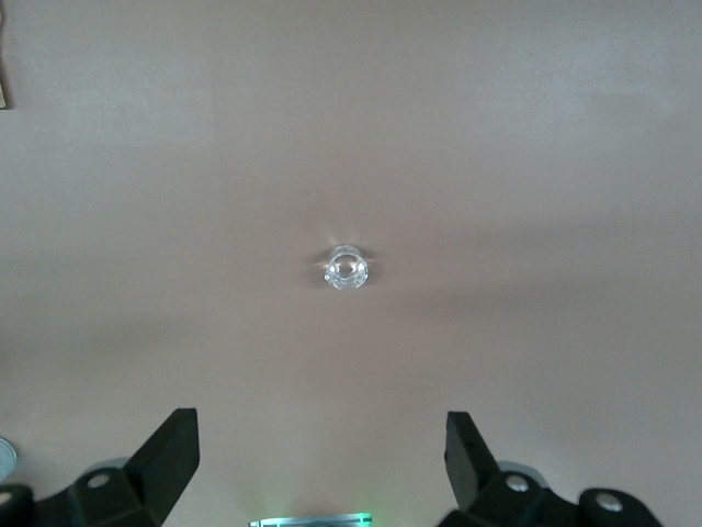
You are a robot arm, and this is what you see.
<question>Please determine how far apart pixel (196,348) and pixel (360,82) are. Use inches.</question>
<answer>Best guess: 16.3 inches.</answer>
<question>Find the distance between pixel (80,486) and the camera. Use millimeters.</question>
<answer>120 millimeters, roughly.</answer>
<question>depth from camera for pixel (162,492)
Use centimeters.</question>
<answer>The camera is 12.5 centimeters from pixel (162,492).</answer>
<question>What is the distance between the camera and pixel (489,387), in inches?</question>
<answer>Roughly 24.8 inches.</answer>
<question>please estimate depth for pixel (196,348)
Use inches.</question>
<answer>23.3 inches, roughly.</answer>
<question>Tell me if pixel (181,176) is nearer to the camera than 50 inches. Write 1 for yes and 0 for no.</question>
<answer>1</answer>
